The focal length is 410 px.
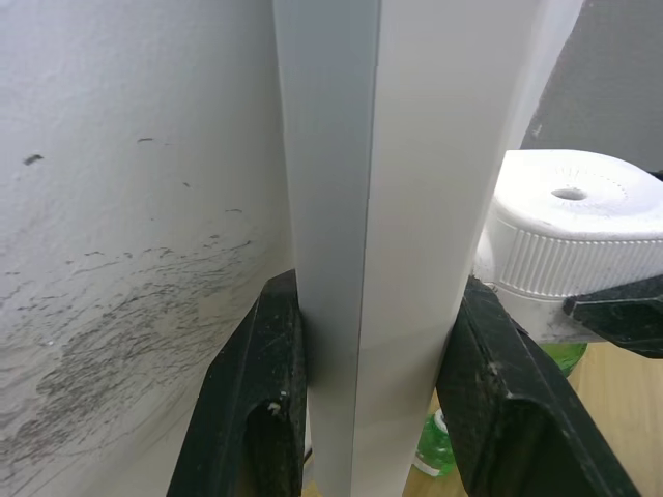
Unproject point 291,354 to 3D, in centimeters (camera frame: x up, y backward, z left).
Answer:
(-1.7, -6.5, 0.6)

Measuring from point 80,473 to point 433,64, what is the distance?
12.6 cm

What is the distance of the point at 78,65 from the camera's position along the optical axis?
0.07m

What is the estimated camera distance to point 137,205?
3.24 inches

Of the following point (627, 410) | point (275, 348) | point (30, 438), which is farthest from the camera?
point (627, 410)

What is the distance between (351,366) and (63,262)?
5.7 centimetres

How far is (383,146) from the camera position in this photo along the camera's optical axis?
5.1 cm

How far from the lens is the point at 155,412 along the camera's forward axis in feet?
0.39

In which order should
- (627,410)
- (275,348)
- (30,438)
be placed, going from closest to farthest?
(275,348) → (30,438) → (627,410)

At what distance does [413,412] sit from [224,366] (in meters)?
0.04

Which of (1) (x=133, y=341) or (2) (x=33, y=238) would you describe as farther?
(1) (x=133, y=341)

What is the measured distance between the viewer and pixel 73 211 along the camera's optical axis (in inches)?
2.88

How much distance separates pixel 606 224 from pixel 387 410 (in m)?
0.07

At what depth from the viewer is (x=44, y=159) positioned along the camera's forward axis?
2.61 inches

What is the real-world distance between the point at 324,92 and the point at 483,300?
4.7 centimetres

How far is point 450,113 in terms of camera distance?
5.1 cm

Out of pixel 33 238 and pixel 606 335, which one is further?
pixel 606 335

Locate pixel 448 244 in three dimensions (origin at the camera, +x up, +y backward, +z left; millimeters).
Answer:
(0, -60, -17)

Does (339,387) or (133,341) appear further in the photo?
(133,341)

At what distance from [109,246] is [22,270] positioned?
0.01m

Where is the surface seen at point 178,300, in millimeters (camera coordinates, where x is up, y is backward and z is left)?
(-14, -104, 38)

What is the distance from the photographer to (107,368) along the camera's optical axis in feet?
0.32

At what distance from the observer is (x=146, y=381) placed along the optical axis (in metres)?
0.11
